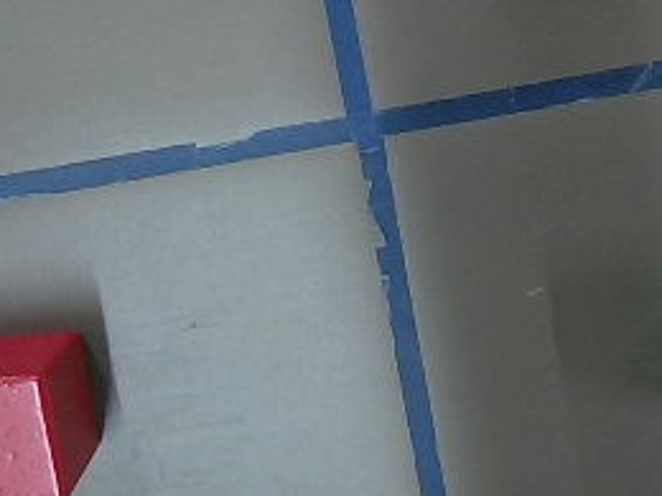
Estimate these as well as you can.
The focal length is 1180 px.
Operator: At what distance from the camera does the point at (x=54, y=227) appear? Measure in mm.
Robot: 449 mm.
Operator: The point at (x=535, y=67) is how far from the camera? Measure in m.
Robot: 0.426 m.
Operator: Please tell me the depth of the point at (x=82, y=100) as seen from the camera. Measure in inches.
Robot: 17.2 in.
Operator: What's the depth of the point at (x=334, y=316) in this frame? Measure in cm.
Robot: 45.2 cm.
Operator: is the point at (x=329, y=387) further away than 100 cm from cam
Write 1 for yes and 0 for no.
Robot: 0
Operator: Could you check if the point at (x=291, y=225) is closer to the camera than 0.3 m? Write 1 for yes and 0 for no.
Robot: 0
